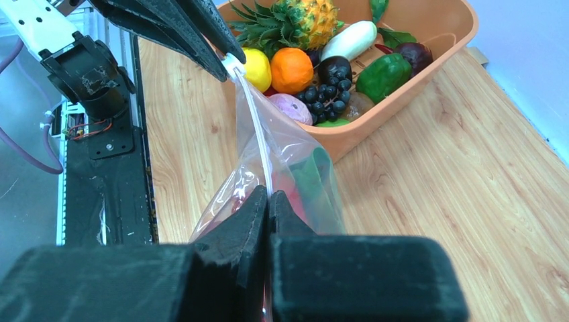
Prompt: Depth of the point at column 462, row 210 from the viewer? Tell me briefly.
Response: 465 millimeters.

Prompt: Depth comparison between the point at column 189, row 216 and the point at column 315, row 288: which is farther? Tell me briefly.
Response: The more distant is the point at column 189, row 216.

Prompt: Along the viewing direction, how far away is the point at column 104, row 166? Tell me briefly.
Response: 467 millimeters from the camera.

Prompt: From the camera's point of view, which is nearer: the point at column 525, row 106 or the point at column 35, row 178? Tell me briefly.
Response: The point at column 35, row 178, it seems.

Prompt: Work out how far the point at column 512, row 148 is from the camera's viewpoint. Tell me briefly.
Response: Around 526 millimeters.

